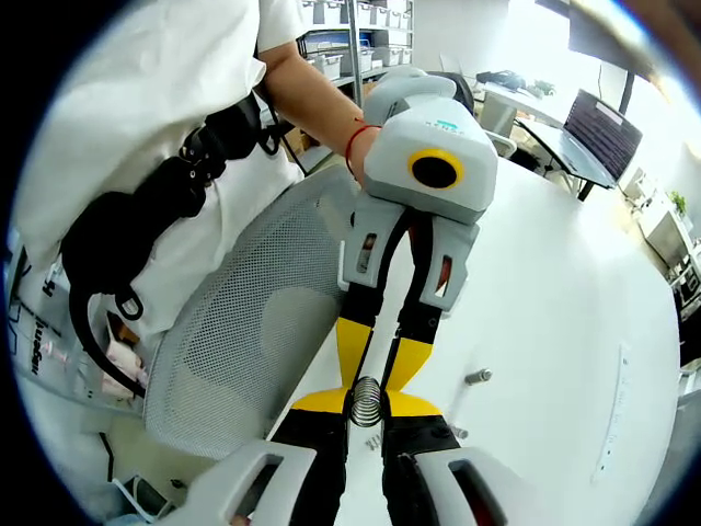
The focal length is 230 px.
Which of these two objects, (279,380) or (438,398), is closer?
(438,398)

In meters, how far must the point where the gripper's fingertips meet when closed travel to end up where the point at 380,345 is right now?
0.182

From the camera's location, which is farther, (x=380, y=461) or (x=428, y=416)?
(x=380, y=461)

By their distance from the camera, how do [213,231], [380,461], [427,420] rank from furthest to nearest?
[380,461]
[213,231]
[427,420]

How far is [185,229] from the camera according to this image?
0.145 meters

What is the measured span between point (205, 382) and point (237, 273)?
0.139 meters

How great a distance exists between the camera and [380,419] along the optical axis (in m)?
0.102

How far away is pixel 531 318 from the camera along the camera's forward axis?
11.90 inches

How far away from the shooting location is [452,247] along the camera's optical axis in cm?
14.0

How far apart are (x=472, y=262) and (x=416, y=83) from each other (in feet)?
1.053

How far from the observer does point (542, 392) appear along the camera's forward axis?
0.241 m

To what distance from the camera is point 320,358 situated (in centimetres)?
30.0

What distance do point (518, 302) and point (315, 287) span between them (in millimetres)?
325

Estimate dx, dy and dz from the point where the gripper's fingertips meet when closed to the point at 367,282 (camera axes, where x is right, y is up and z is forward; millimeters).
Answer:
(-1, 60, 12)

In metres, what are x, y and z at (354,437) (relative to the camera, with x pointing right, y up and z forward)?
(-0.009, -0.201, 0.244)

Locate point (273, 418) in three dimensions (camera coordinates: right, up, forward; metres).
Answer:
(-0.130, -0.205, 0.279)

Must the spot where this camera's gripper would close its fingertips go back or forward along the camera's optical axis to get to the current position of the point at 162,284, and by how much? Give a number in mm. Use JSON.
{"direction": "forward", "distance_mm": 20}

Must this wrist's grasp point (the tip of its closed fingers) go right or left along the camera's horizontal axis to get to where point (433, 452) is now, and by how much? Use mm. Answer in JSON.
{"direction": "right", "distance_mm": 18}

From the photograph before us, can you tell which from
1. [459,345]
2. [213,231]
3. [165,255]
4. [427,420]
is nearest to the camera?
[427,420]

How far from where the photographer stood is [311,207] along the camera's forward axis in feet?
0.973

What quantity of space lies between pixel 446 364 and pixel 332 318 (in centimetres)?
18.6

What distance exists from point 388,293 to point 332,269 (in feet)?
0.299

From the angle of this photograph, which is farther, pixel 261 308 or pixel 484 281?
pixel 484 281

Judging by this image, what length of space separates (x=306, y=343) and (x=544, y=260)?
465mm

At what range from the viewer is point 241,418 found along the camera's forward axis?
23.9cm

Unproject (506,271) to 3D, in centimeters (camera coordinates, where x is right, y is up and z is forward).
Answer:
(25.1, 1.3, 34.8)

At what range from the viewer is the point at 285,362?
0.306m
